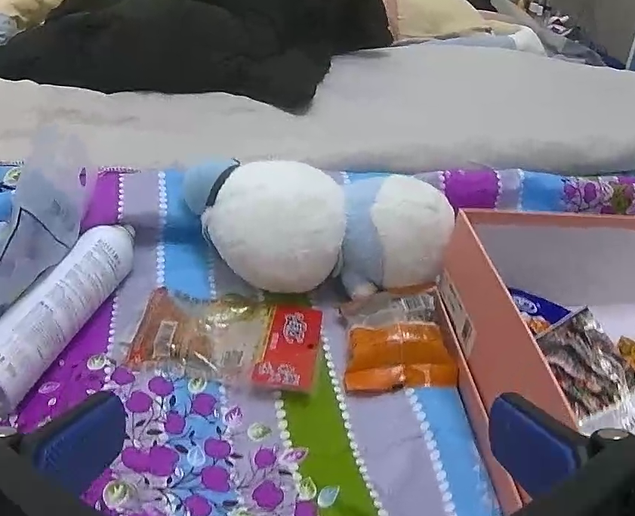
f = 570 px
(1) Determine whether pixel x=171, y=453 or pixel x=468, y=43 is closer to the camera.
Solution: pixel x=171, y=453
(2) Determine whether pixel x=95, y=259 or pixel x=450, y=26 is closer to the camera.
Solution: pixel x=95, y=259
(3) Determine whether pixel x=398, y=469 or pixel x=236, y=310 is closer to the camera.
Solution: pixel x=398, y=469
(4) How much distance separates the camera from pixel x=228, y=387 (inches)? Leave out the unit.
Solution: 17.6
